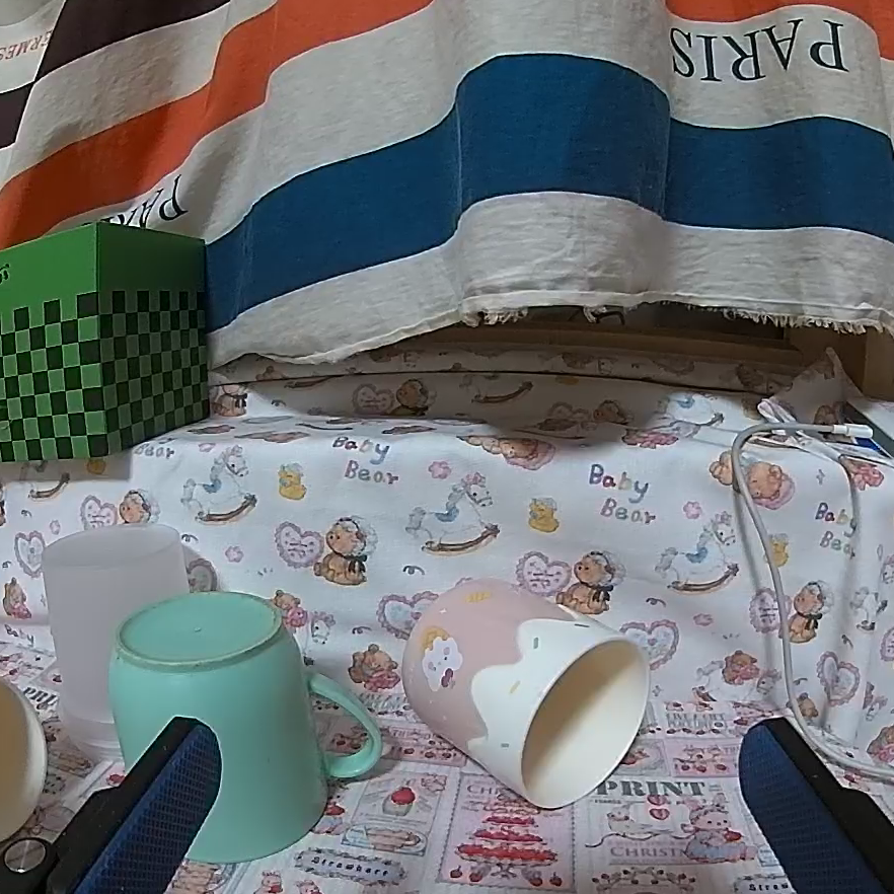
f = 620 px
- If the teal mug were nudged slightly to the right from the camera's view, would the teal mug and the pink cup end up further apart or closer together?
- Closer together.
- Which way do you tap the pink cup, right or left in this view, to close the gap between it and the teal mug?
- Left.
